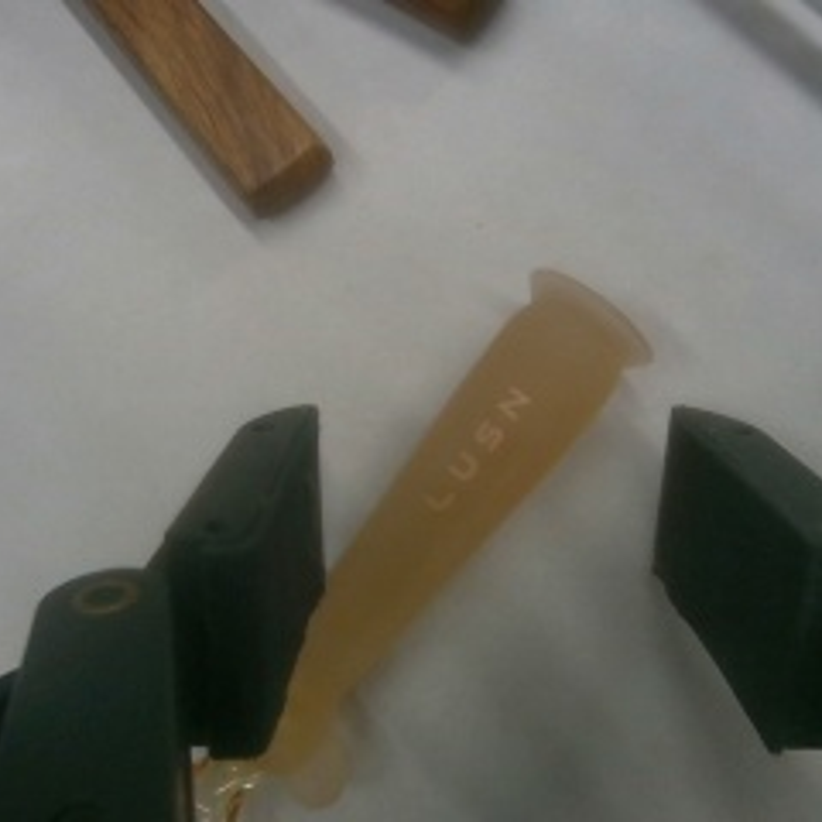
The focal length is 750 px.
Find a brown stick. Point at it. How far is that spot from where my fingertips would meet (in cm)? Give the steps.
Where the fingertips would meet: pixel (482, 454), depth ≈ 11.2 cm
Brown stick: pixel (255, 135), depth ≈ 11.7 cm
Ahead = object depth - fingertip depth = 11.7 - 11.2 = 0.5 cm
Right of the fingertips ≈ -3.5 cm
Down from the fingertips ≈ -5.0 cm
Total distance = √(ahead² + right² + down²) = √(0.5² + (-3.5)² + (-5.0)²) = 6.1 cm
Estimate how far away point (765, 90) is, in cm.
12.2
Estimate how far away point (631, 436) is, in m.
0.114
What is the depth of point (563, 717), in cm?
10.8
